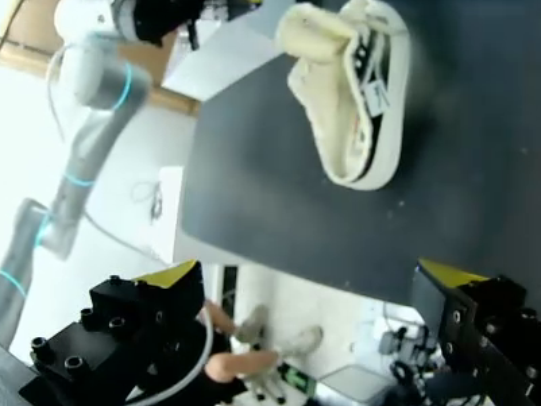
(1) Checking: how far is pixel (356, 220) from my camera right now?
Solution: ~33.0 centimeters
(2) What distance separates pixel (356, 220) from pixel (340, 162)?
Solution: ~7.3 centimeters
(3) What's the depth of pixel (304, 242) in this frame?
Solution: ~39.7 centimeters
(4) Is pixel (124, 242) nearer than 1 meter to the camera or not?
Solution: no
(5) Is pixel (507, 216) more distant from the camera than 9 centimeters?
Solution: yes
